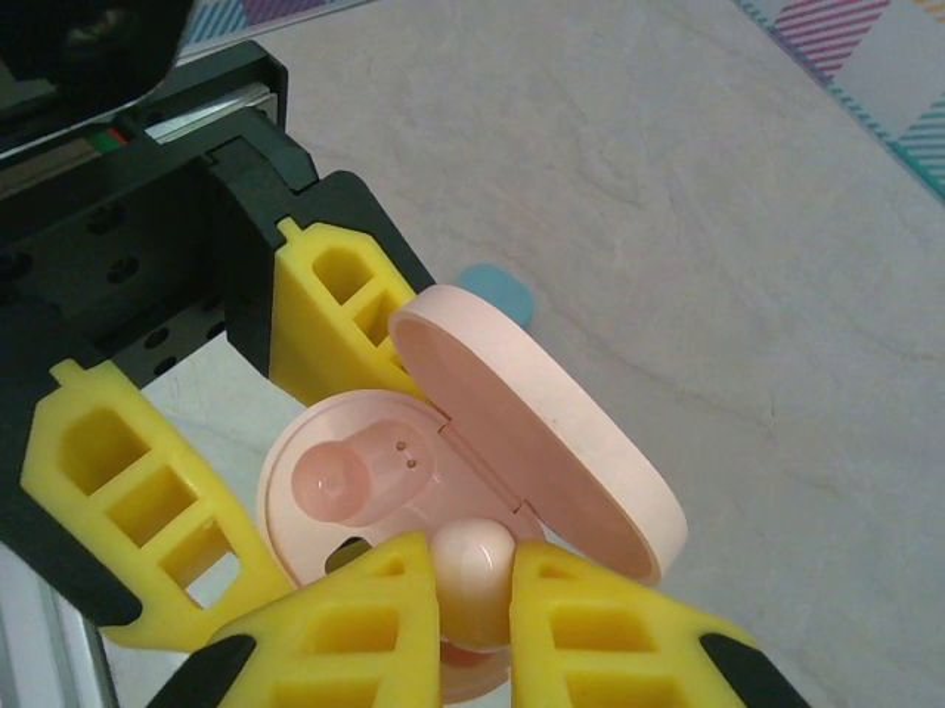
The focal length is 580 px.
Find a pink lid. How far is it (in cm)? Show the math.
Position in the image: (542, 443)
Endpoints: (405, 307), (666, 567)
Size in pixels = sqrt((666 - 405)^2 + (567 - 307)^2) = 368 px
Real size ≈ 5.3 cm
Depth = focal length * real size / size in pixels = 580 * 5.3 / 368 = 8.4 cm
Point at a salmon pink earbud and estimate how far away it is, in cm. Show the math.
Position in the image: (470, 549)
Endpoints: (472, 518), (472, 649)
Size in pixels = 649 - 518 = 131 px
Real size ≈ 1.9 cm
Depth = focal length * real size / size in pixels = 580 * 1.9 / 131 = 8.4 cm
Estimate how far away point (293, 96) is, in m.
0.511
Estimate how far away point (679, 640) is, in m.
0.061
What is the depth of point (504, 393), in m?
0.082
